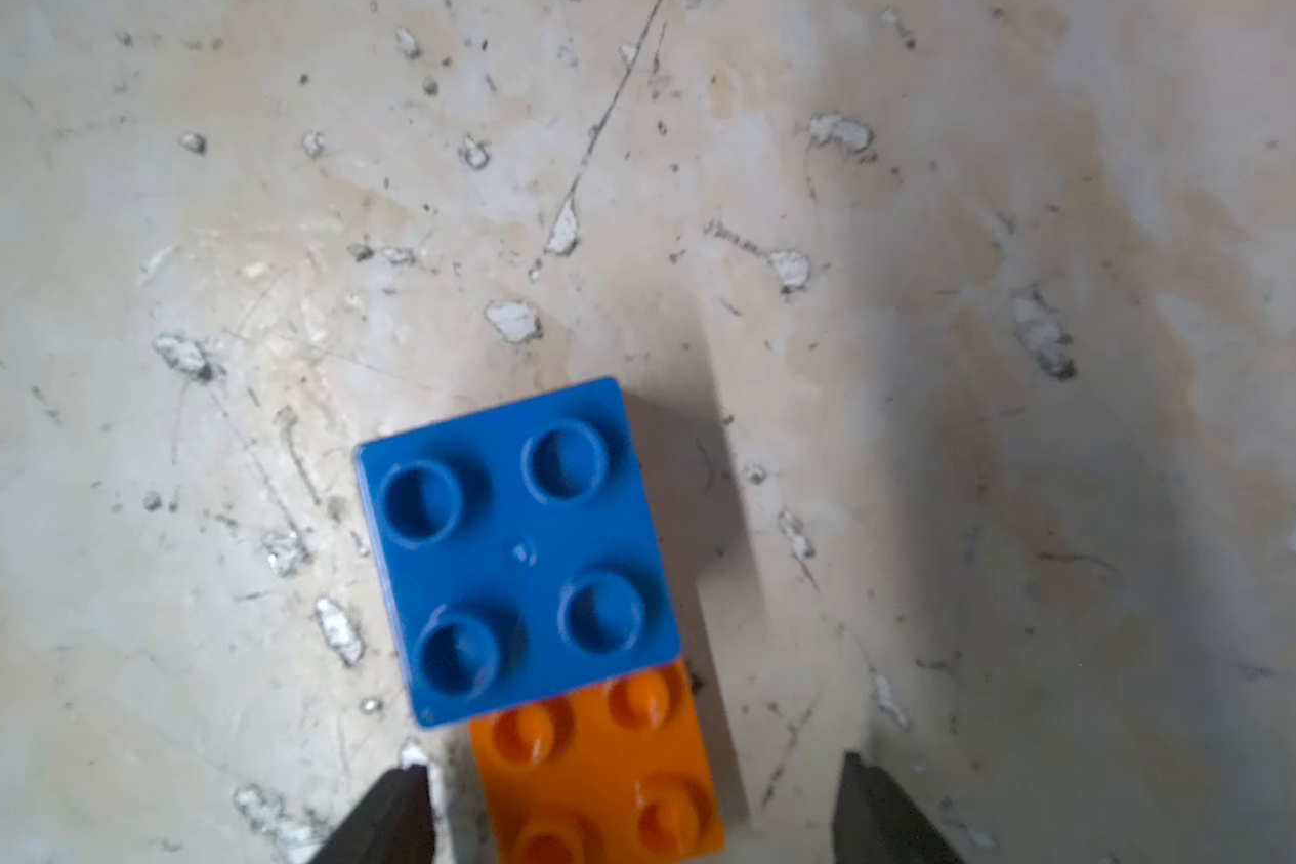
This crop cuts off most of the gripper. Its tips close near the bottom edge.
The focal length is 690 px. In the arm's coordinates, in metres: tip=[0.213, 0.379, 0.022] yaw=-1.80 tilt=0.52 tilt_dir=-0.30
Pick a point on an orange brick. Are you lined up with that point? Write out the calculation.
Orange brick: at (603, 794)
Spot straight below the gripper: (609, 810)
Gap right in the picture ≈ -0.001 m
Gap up in the picture ≈ 0.003 m
Picture right, in the arm's axes = (cos(yaw), sin(yaw)) = (cos(-1.80), sin(-1.80)) = (-0.227, -0.974)
Picture up, in the arm's axes = (-sin(yaw), cos(yaw)) = (0.974, -0.227)
Move = gap right · picture right + gap up · picture up = -0.001 · (-0.227, -0.974) + 0.003 · (0.974, -0.227) = (0.003, 0.000) m
New position = tip + move = (0.213, 0.379) + (0.003, 0.000) = (0.216, 0.379) m
Distance to move = √(0.003² + 0.000²) = 0.003 m
Lined up (within 0.02 m)? 0.003 < 0.02, so yes
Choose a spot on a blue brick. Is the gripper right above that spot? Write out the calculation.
Blue brick: at (518, 548)
Spot straight below the gripper: (609, 810)
Gap right in the picture ≈ -0.012 m
Gap up in the picture ≈ 0.034 m
Picture right, in the arm's axes = (cos(yaw), sin(yaw)) = (cos(-1.80), sin(-1.80)) = (-0.227, -0.974)
Picture up, in the arm's axes = (-sin(yaw), cos(yaw)) = (0.974, -0.227)
Move = gap right · picture right + gap up · picture up = -0.012 · (-0.227, -0.974) + 0.034 · (0.974, -0.227) = (0.036, 0.004) m
New position = tip + move = (0.213, 0.379) + (0.036, 0.004) = (0.249, 0.383) m
Distance to move = √(0.036² + 0.004²) = 0.036 m
Lined up (within 0.02 m)? 0.036 ≥ 0.02, so no
